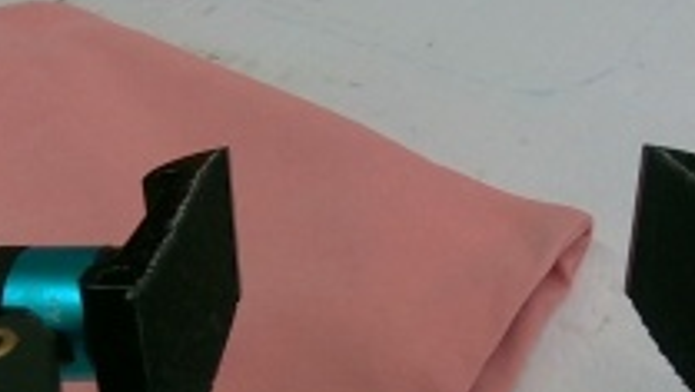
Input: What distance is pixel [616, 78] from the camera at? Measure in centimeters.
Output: 27.2 centimetres.
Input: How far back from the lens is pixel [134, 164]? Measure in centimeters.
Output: 28.9 centimetres.
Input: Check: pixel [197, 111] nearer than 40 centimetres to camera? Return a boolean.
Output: True
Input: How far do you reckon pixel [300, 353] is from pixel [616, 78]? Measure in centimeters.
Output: 15.9 centimetres.
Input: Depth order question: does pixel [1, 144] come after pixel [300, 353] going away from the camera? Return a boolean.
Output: True
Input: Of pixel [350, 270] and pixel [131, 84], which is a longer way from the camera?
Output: Pixel [131, 84].
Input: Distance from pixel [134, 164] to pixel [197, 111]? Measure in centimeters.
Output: 3.5 centimetres.
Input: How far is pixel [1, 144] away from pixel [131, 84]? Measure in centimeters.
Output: 6.1 centimetres.
